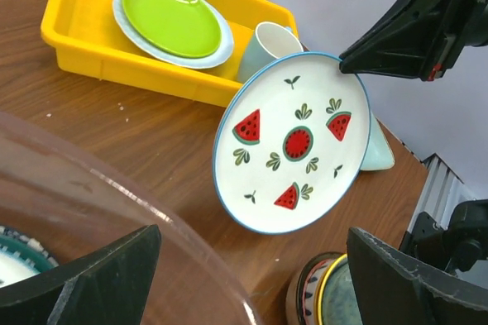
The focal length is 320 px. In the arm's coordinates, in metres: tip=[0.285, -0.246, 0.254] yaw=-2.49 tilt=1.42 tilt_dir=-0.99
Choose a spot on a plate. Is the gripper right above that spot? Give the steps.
Plate: pixel (293, 137)
Spot straight below the gripper: (158, 317)
Offset right in the image: about 0.090 m
Offset up in the image: about 0.170 m
Image right, in the arm's axes = (cos(yaw), sin(yaw)) = (cos(-2.49), sin(-2.49)) = (-0.795, -0.606)
Image up, in the arm's axes = (-sin(yaw), cos(yaw)) = (0.606, -0.795)
Move = offset right * image right + offset up * image up = 0.090 * (-0.795, -0.606) + 0.170 * (0.606, -0.795) = (0.031, -0.190) m
Goal = tip + move = (0.285, -0.246) + (0.031, -0.190) = (0.316, -0.436) m
Length of the move = sqrt(0.031^2 + (-0.190)^2) = 0.193 m
Lined up (within 0.02 m)? 0.193 >= 0.02, so no
